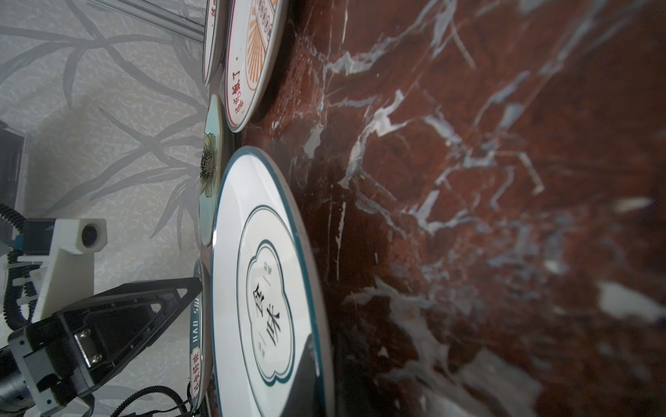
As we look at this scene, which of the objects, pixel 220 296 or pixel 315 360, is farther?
pixel 220 296

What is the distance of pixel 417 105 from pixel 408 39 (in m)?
0.023

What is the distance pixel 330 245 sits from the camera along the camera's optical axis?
11.2cm

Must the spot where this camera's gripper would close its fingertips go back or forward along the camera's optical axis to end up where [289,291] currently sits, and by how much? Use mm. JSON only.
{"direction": "forward", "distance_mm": 32}

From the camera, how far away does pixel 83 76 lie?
525 millimetres

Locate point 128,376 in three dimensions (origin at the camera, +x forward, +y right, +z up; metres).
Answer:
(0.586, -0.493, -0.389)

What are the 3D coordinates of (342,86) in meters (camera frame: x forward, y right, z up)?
(0.110, 0.008, 0.054)

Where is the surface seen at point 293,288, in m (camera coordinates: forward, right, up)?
(0.122, -0.016, -0.038)

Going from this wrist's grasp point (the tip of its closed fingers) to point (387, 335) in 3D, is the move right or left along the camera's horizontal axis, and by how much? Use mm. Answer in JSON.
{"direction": "right", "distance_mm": 21}

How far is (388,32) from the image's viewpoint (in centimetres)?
8.7

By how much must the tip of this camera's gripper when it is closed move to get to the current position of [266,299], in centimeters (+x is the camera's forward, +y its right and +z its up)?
(5.9, -3.9, -0.4)

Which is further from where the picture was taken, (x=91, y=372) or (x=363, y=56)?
(x=91, y=372)

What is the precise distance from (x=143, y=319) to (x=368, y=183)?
0.808ft

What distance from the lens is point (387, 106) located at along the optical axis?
0.086 meters

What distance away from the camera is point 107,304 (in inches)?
7.82

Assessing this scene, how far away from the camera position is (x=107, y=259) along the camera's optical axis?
0.558 metres

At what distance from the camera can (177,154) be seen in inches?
24.61

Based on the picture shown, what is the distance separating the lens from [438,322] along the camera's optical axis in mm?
65

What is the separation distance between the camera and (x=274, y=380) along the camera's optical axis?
0.142 metres

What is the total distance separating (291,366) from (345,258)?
68 millimetres

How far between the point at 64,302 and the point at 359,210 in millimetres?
276

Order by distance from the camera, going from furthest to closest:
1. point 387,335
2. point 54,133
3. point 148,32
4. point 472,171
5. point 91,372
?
point 148,32 > point 54,133 > point 91,372 > point 387,335 > point 472,171

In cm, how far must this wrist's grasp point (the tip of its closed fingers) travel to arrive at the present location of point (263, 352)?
8.2

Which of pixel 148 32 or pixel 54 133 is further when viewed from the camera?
pixel 148 32

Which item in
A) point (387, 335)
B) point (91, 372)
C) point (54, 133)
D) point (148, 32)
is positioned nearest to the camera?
point (387, 335)

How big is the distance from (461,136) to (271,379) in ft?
0.525

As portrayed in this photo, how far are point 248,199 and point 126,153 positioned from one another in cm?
60.7
